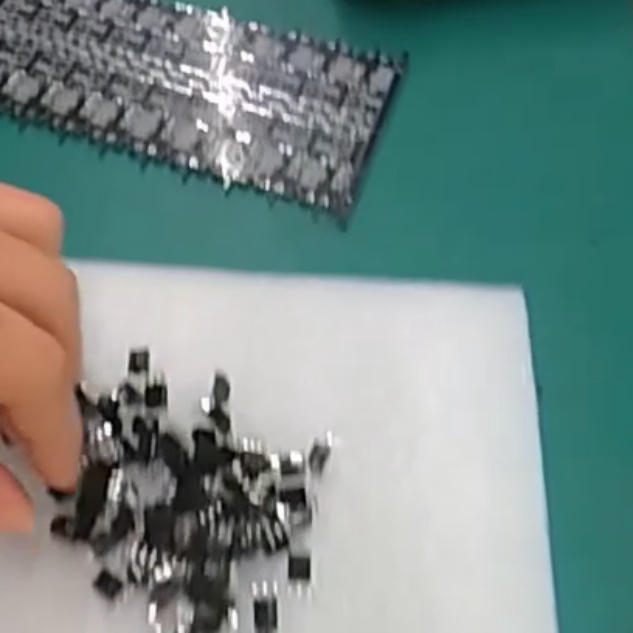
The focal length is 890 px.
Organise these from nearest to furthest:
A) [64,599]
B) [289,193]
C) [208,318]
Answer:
[64,599]
[208,318]
[289,193]

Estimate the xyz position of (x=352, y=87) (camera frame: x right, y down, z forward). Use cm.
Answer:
(1.3, -8.4, 32.1)

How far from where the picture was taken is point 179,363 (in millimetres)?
253

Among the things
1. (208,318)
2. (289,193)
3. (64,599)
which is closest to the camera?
(64,599)

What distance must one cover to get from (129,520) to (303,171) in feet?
0.428

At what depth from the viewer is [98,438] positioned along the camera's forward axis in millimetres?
236

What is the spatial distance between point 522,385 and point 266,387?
2.80 inches

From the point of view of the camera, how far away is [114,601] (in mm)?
224

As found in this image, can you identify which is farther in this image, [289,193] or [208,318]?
[289,193]

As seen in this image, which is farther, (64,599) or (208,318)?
(208,318)

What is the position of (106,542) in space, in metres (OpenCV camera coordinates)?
(-0.053, 0.056, 0.229)

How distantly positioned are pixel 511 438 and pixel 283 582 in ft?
0.236

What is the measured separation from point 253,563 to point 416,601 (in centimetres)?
4.1

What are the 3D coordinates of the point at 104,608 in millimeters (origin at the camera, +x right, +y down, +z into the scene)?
(-52, 70, 224)

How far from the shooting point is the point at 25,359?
7.42 inches

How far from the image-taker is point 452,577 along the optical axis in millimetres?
232

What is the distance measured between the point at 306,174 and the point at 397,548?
0.418 ft

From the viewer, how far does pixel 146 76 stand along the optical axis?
1.045ft

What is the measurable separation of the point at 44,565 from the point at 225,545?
4.5 cm

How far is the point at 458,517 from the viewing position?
238 mm

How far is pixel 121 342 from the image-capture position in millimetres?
255

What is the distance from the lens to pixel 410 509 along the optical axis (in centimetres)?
23.8
